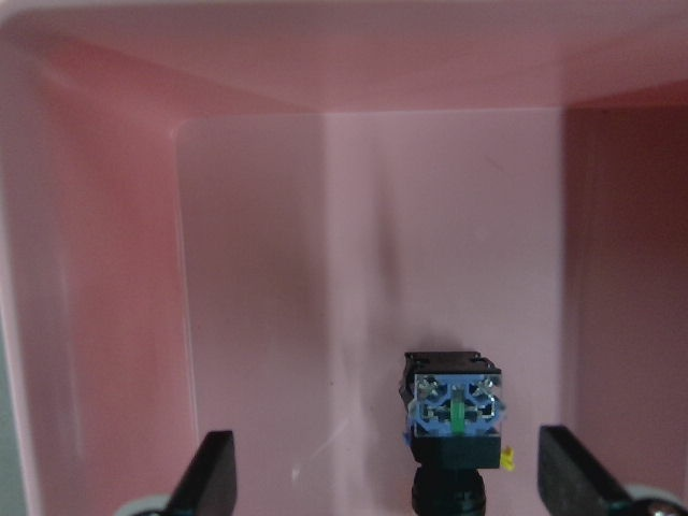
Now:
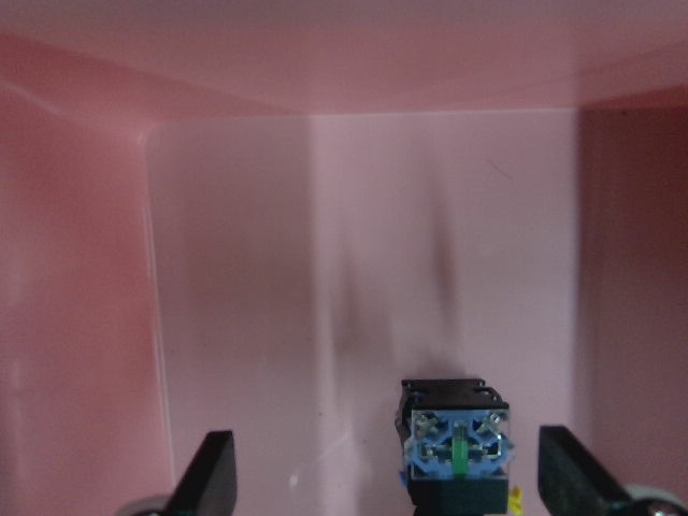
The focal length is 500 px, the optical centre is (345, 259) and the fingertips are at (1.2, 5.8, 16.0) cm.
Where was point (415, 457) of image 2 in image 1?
[417, 417]
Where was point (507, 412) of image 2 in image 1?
[500, 377]
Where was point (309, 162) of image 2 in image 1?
[322, 156]
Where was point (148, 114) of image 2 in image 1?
[181, 111]
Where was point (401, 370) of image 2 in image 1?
[404, 344]
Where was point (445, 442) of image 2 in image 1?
[444, 403]
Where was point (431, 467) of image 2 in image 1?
[432, 426]
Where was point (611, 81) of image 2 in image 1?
[592, 83]
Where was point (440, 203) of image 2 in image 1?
[440, 194]
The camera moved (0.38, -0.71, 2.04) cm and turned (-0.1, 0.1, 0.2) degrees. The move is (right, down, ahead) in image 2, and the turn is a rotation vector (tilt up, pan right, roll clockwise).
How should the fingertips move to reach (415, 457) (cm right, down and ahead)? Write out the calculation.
Match in image 1: (417, 417)
Lens distortion: small
With the camera's turn undone = (417, 417) rotated by (0.1, -0.1, -0.2) degrees = (417, 416)
Shift in y = 416 - 457 = -41 px
Pixels from centre = 416 - 259 = 157 px
Depth = (focal length * move down - pixels from centre * move ahead) / shift = (500 * (-0.71) - 157 * 2.04) / (-41) = (-355 - 320.28) / (-41) = -675.28 / (-41) = 16.5 cm
Right of the camera = (x - centre x) * depth / focal length = (415 - 345) * 16.5 / 500 = 2.3 cm
Down from the camera = (y - centre y) * depth / focal length = (457 - 259) * 16.5 / 500 = 6.5 cm
Offset = (right, down, depth) - fingertips = (2.3, 6.5, 16.5) - (1.2, 5.8, 16.0) = (1.1, 0.7, 0.5) cm
Between the fingers? yes
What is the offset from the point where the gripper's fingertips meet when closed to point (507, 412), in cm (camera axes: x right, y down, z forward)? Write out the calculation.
Match in image 1: (500, 377)
Lens distortion: small
With the camera's turn undone = (500, 377) rotated by (0.1, -0.1, -0.2) degrees = (499, 375)
Shift in y = 375 - 412 = -37 px
Pixels from centre = 375 - 259 = 116 px
Depth = (focal length * move down - pixels from centre * move ahead) / shift = (500 * (-0.71) - 116 * 2.04) / (-37) = (-355 - 236.64) / (-37) = -591.64 / (-37) = 16.0 cm
Right of the camera = (x - centre x) * depth / focal length = (507 - 345) * 16.0 / 500 = 5.2 cm
Down from the camera = (y - centre y) * depth / focal length = (412 - 259) * 16.0 / 500 = 4.9 cm
Offset = (right, down, depth) - fingertips = (5.2, 4.9, 16.0) - (1.2, 5.8, 16.0) = (4.0, -0.9, 0.0) cm
Between the fingers? maybe
